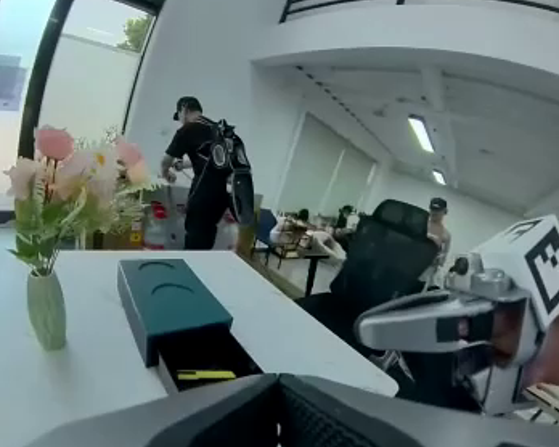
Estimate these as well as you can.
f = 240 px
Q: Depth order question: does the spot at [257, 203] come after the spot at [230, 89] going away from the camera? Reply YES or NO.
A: YES.
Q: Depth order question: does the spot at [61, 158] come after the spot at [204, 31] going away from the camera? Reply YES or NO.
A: NO.
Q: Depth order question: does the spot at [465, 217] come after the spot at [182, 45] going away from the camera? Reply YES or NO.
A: YES.
